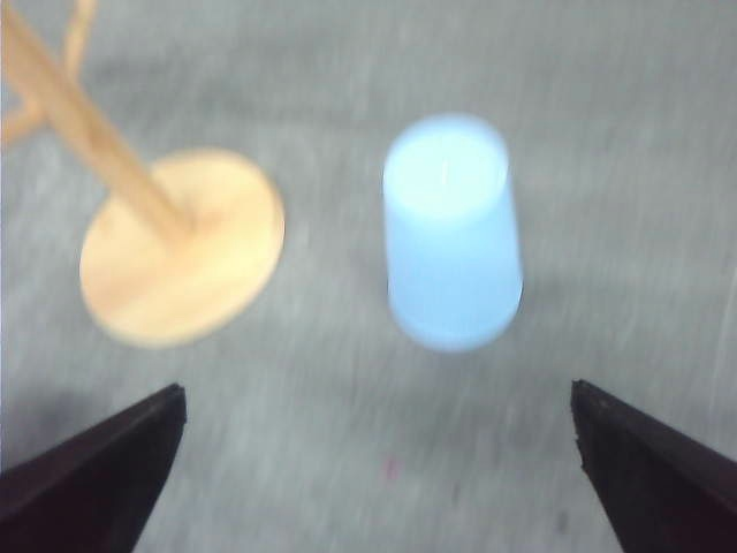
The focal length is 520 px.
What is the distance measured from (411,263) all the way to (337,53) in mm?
279

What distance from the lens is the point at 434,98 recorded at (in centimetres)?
41.5

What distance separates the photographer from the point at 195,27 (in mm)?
513

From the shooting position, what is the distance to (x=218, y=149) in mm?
427

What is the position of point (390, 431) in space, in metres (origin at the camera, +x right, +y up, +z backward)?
(0.007, -0.088, -0.294)

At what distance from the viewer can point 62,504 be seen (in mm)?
79

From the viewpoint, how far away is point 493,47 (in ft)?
1.41

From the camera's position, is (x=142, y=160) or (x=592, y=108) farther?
(x=142, y=160)

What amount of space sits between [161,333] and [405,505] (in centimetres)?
18.9

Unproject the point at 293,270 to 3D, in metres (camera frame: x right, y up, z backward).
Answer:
(-0.059, 0.003, -0.357)

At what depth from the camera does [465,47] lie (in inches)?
17.21

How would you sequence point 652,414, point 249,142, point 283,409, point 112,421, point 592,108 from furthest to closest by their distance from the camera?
point 249,142, point 592,108, point 283,409, point 652,414, point 112,421

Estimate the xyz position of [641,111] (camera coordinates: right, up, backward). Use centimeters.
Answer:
(18.9, 11.7, -37.5)

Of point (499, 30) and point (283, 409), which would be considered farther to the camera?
point (499, 30)

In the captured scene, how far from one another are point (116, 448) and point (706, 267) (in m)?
0.33

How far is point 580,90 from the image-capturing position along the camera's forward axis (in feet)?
1.29

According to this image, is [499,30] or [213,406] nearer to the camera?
[213,406]

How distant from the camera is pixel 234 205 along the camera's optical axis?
1.234ft

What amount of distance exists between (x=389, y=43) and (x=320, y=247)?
0.21 meters

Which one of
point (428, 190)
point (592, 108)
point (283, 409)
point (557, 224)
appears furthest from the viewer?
point (592, 108)

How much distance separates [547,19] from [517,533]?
1.287 ft

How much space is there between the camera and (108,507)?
0.277 feet

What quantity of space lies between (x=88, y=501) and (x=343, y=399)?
23.2 centimetres
